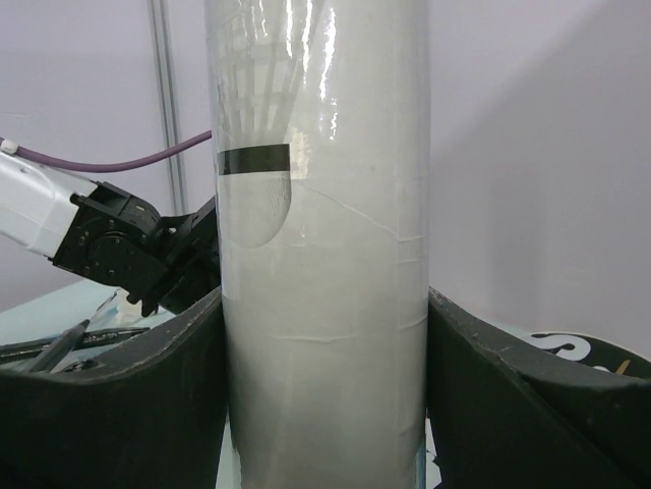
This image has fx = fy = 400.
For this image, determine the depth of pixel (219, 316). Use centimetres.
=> Approximately 11.5 centimetres.
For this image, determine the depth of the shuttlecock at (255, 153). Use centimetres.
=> Approximately 9.2 centimetres.
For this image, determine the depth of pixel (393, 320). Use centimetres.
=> Approximately 9.7 centimetres.
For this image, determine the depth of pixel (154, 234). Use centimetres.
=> Approximately 32.1 centimetres.
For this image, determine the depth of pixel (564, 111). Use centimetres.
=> Approximately 58.6 centimetres.
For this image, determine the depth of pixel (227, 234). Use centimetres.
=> Approximately 10.3 centimetres.
